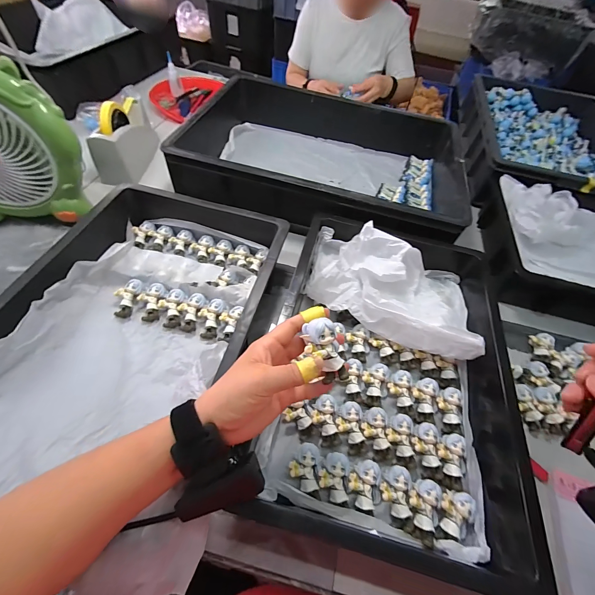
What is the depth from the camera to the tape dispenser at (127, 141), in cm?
66.1
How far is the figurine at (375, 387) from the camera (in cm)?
41.7
